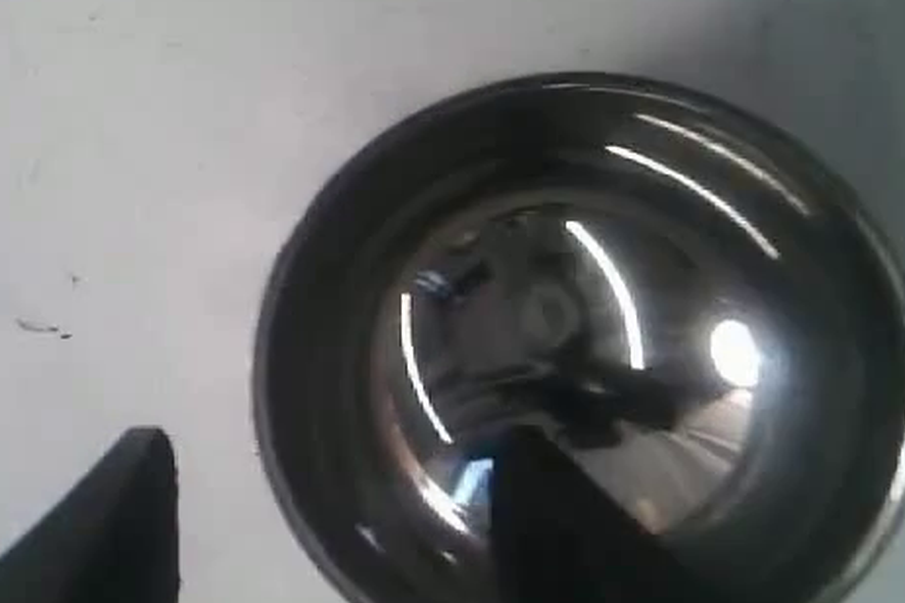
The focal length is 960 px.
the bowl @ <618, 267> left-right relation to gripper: right
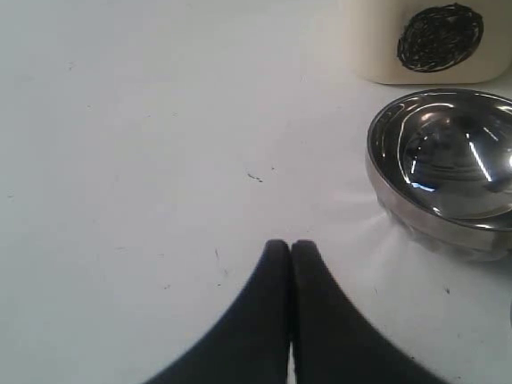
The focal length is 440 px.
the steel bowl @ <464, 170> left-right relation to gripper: right
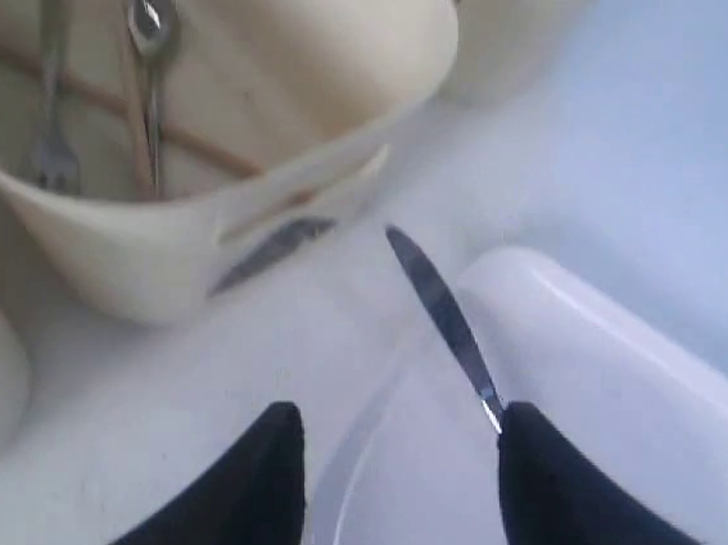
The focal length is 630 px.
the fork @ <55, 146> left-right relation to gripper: left
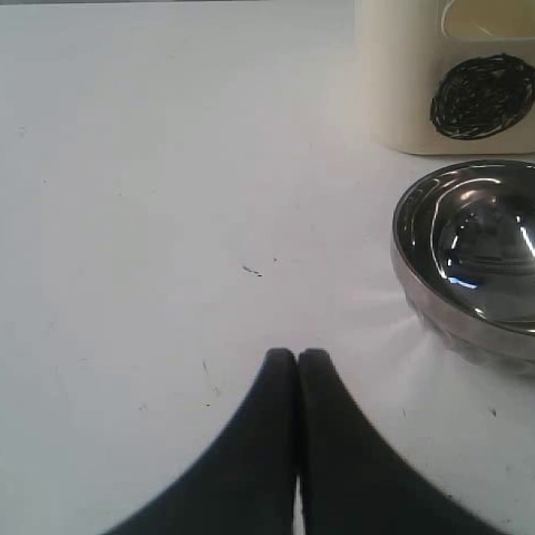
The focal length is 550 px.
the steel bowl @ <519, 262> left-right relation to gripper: right
